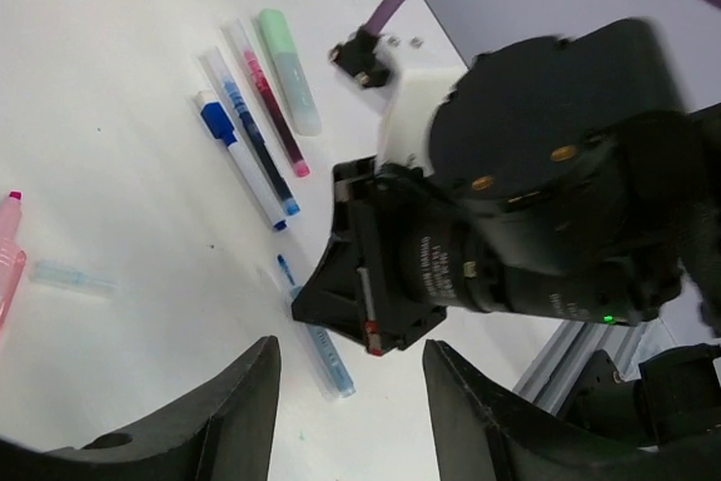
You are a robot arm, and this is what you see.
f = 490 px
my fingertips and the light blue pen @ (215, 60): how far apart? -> 32.2 cm
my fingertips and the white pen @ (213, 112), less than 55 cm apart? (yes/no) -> yes
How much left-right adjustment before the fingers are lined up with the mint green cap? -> left 7.7 cm
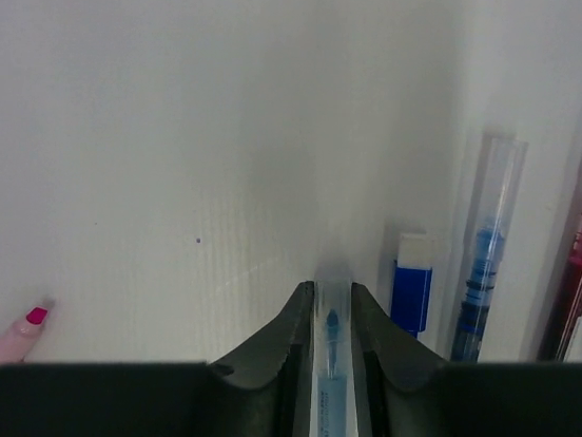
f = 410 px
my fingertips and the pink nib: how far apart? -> 11.9 cm
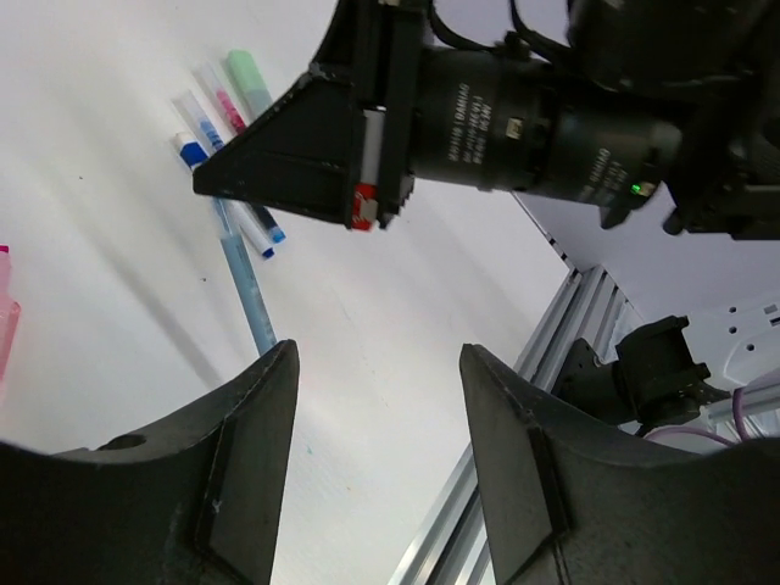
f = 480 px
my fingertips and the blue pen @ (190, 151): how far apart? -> 28.2 cm
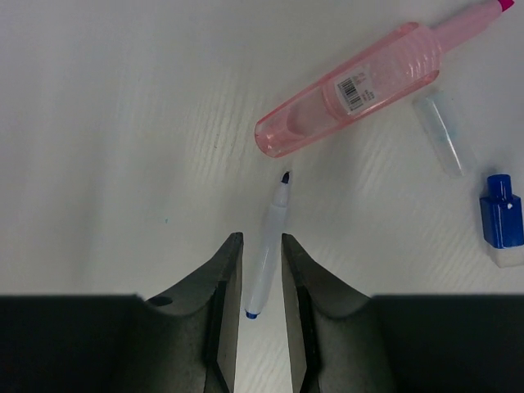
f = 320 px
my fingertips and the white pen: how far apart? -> 3.3 cm
